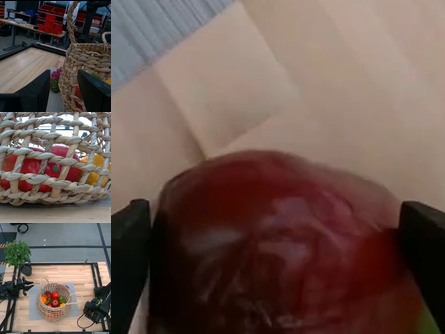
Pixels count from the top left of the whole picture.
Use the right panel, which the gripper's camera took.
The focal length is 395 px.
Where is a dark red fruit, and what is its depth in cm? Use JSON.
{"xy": [276, 255], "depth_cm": 8.8}
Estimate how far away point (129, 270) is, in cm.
8.8
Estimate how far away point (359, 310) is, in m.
0.09
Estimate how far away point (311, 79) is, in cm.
15.9
